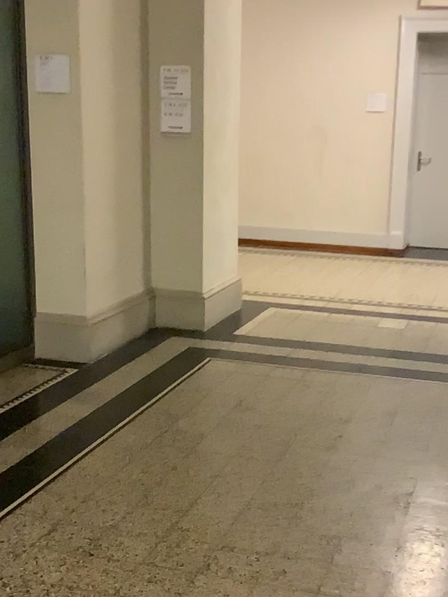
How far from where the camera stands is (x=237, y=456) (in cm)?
385

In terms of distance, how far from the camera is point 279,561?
296cm

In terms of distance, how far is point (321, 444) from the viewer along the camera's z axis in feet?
13.1

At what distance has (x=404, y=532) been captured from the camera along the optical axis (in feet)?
10.4

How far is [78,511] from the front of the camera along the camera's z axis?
3326mm

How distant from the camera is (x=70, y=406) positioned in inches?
175
